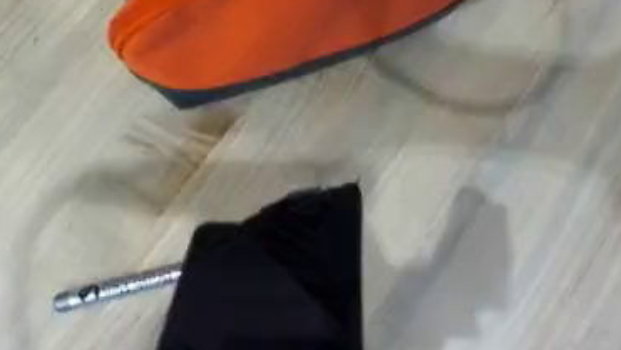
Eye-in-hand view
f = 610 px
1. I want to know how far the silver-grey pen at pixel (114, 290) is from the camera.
35.4 centimeters
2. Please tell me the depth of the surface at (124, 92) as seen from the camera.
36.6 centimeters
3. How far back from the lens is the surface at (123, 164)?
36.3 centimeters
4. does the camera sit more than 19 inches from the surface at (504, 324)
no
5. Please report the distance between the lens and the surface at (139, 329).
35.7 centimeters
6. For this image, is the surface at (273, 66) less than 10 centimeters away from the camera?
no
